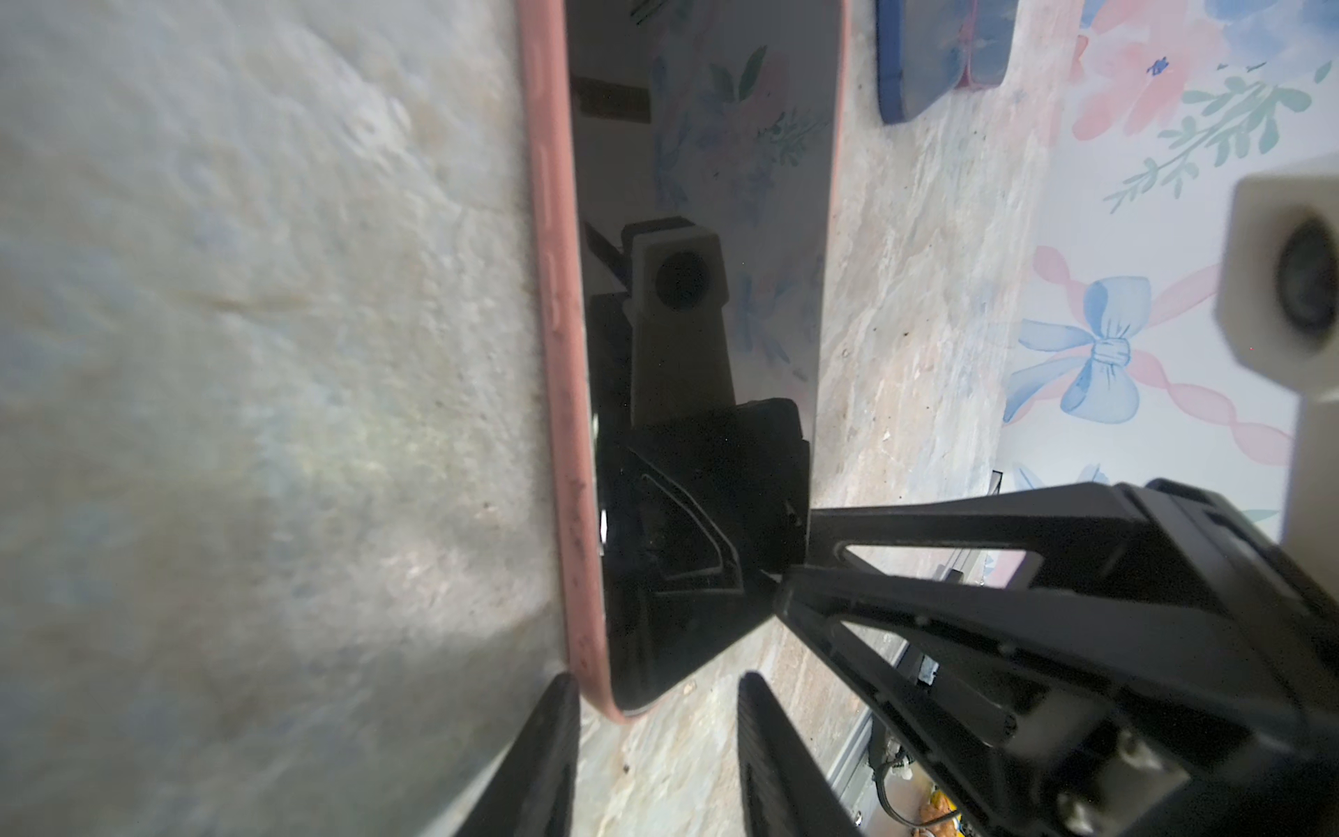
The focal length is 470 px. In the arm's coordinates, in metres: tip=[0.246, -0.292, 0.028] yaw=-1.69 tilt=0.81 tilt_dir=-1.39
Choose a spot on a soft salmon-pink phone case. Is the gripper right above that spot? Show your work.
Soft salmon-pink phone case: at (565, 373)
Going straight down, the gripper lands at: (625, 677)
Offset right in the picture ≈ -0.008 m
Offset up in the picture ≈ 0.061 m
Picture right, in the arm's axes = (cos(yaw), sin(yaw)) = (cos(-1.69), sin(-1.69)) = (-0.119, -0.993)
Picture up, in the arm's axes = (-sin(yaw), cos(yaw)) = (0.993, -0.119)
Move = offset right × picture right + offset up × picture up = -0.008 × (-0.119, -0.993) + 0.061 × (0.993, -0.119) = (0.062, 0.001) m
Target = tip + move = (0.246, -0.292) + (0.062, 0.001) = (0.308, -0.291) m
Distance to move = √(0.062² + 0.001²) = 0.062 m
Lined up (within 0.02 m)? 0.062 ≥ 0.02, so no
